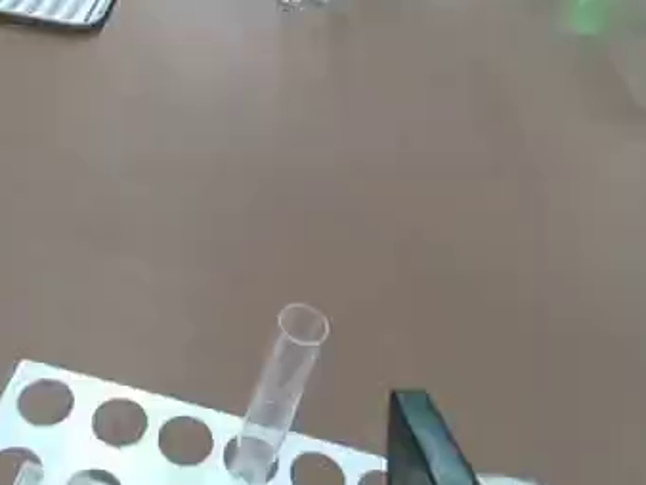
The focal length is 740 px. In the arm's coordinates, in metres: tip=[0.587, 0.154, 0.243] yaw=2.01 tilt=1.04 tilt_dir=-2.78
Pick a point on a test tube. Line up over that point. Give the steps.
Test tube: pixel (302, 329)
Going straight down, the gripper lands: below the image
Gap right in the image ≈ 0.049 m
Gap up in the image ≈ 0.085 m
Image right, in the arm's axes = (cos(yaw), sin(yaw)) = (cos(2.01), sin(2.01)) = (-0.425, 0.905)
Image up, in the arm's axes = (-sin(yaw), cos(yaw)) = (-0.905, -0.425)
Move = gap right * image right + gap up * image up = 0.049 * (-0.425, 0.905) + 0.085 * (-0.905, -0.425) = (-0.098, 0.008) m
Target = tip + move = (0.587, 0.154) + (-0.098, 0.008) = (0.489, 0.162) m
Distance to move = sqrt((-0.098)^2 + 0.008^2) = 0.098 m
Lined up to begin with (within 0.02 m)? 0.098 >= 0.02, so no
